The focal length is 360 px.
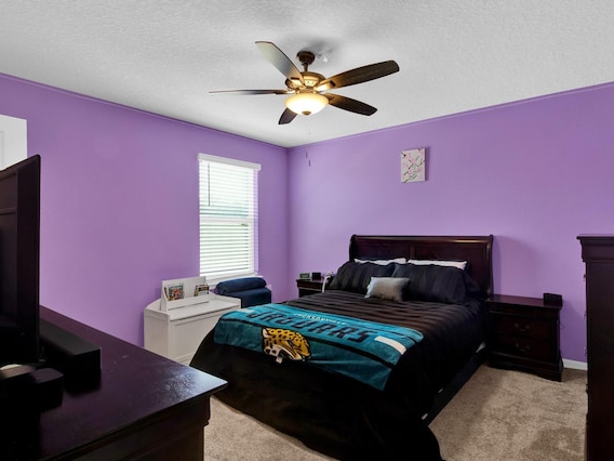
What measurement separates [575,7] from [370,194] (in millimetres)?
2759

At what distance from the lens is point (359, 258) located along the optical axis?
4.49 metres

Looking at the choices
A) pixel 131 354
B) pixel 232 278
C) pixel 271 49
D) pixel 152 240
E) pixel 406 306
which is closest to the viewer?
pixel 131 354

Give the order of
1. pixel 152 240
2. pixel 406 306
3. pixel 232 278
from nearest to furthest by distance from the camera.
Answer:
pixel 406 306, pixel 152 240, pixel 232 278

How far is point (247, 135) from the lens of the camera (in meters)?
4.68

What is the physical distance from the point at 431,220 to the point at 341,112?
156 cm

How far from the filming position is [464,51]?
8.11ft

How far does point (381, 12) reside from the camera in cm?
207

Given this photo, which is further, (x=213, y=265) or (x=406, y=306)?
(x=213, y=265)

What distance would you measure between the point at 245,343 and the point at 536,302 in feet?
8.50

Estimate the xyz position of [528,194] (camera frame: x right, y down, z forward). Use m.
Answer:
(2.14, -0.35, 3.40)

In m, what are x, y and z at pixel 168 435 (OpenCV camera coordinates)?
(-0.31, 0.46, 0.81)

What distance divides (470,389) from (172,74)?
344 cm

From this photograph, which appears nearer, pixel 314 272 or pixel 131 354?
pixel 131 354

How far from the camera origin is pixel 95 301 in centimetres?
336

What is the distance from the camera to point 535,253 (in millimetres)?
3359

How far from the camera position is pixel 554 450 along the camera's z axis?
6.59 feet

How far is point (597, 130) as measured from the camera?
3062 mm

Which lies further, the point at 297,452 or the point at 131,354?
the point at 297,452

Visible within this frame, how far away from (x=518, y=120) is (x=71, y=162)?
4164 mm

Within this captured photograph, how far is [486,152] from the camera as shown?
364 centimetres

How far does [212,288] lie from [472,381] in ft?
9.59

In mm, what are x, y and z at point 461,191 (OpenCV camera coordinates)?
(1659, -424, 3813)
